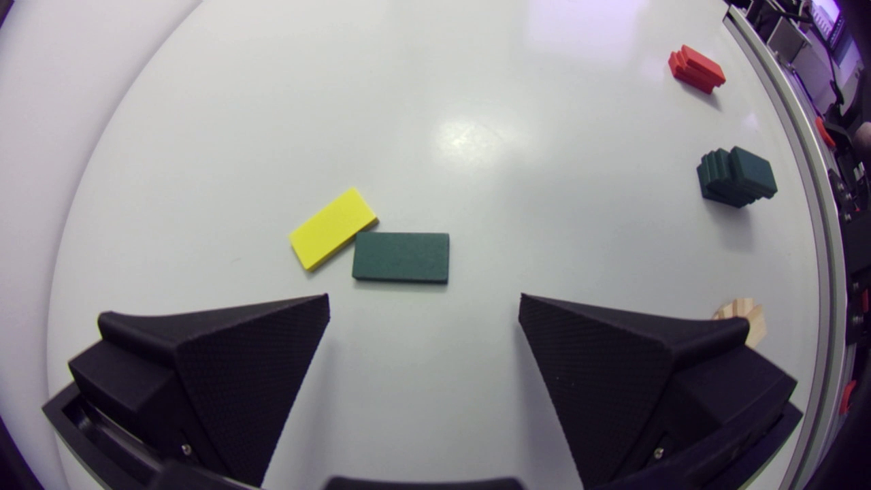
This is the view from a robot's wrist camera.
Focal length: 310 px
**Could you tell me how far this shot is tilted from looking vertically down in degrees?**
17 deg

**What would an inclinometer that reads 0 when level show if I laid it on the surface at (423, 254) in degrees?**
1 deg

